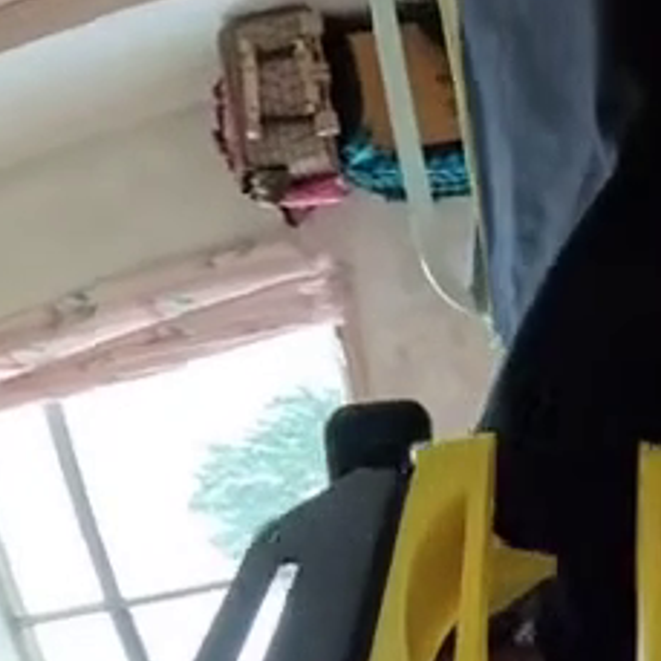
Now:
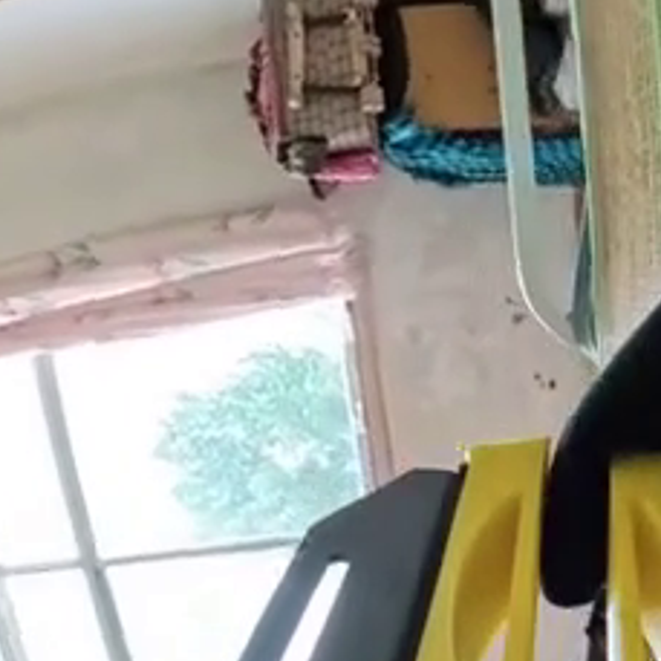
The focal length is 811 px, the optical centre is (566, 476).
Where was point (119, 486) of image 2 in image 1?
[136, 526]
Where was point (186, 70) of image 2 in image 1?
[157, 116]
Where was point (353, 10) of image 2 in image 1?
[301, 40]
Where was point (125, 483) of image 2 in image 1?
[141, 524]
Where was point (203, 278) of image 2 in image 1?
[194, 315]
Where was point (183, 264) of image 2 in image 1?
[174, 303]
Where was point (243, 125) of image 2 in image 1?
[215, 163]
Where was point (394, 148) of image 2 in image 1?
[356, 170]
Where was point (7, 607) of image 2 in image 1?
[38, 654]
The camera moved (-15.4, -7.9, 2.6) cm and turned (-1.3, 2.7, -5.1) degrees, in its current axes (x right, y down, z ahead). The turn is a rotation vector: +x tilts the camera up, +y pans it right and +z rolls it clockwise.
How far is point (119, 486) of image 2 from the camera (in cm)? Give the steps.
In image 1: (136, 526)
Lens distortion: too large to triangulate
Estimated depth ≈ 327.9 cm
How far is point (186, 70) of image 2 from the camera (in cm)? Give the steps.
In image 1: (157, 116)
Lens distortion: too large to triangulate
Estimated depth ≈ 260.8 cm
